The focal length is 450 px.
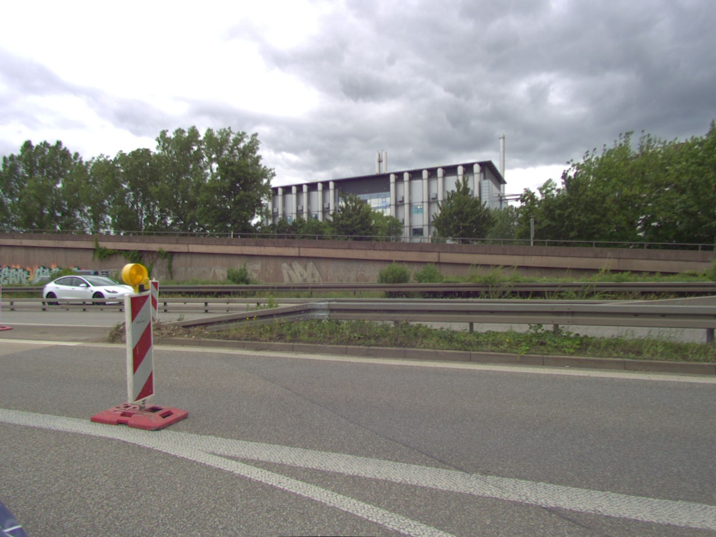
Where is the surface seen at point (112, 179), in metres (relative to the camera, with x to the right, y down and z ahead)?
(-31.45, -11.14, 55.33)

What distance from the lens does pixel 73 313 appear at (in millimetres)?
20178

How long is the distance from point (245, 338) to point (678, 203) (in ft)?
148

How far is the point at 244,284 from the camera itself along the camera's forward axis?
69.7 feet

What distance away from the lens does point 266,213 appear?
52.4m

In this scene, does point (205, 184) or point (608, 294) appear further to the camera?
point (205, 184)

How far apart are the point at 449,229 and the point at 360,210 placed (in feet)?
29.3

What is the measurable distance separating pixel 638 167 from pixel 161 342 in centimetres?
4422

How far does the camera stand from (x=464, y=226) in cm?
3965

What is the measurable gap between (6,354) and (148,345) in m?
3.30

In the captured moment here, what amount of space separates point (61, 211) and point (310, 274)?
5139 cm

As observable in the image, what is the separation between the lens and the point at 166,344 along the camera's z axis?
874 centimetres

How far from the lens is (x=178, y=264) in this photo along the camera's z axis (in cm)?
3618

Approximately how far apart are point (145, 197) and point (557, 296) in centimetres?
5716

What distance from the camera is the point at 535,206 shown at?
44.5 m

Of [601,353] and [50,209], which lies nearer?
[601,353]

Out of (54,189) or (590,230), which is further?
(54,189)

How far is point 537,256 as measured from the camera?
2747 centimetres

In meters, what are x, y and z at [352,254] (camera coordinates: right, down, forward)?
(-0.38, -0.92, 31.12)

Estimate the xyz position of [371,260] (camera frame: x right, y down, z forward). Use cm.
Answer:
(91, -55, 3072)

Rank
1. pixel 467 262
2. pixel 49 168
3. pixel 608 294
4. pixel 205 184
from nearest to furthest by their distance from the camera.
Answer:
pixel 608 294 → pixel 467 262 → pixel 205 184 → pixel 49 168

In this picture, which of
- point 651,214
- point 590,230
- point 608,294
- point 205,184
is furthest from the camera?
point 205,184

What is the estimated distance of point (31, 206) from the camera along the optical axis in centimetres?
6108
